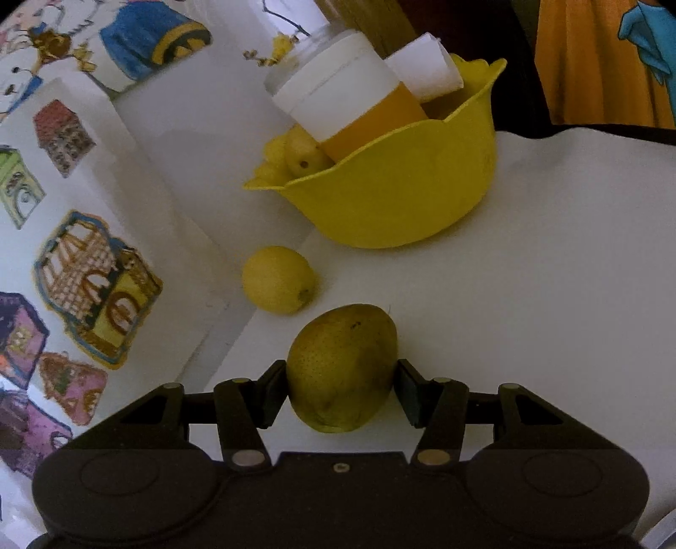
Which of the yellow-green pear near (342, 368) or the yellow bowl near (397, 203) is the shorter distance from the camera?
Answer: yellow-green pear
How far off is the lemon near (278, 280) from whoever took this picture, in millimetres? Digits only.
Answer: 233
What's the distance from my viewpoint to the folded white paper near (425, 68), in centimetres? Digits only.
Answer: 18.8
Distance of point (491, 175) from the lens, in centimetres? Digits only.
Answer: 20.6
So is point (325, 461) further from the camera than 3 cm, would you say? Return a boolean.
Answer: True
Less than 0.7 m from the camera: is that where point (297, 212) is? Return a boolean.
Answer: True
